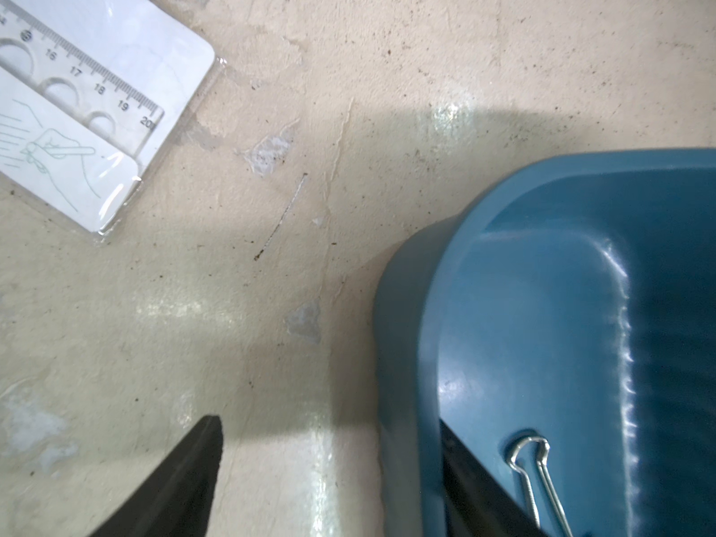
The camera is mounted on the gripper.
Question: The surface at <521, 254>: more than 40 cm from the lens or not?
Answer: Nope.

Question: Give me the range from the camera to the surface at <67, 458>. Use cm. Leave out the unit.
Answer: 10.3

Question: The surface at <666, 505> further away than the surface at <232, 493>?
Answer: Yep.

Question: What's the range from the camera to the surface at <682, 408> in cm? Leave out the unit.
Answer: 15.5

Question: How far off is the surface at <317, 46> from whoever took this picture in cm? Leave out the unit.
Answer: 12.5

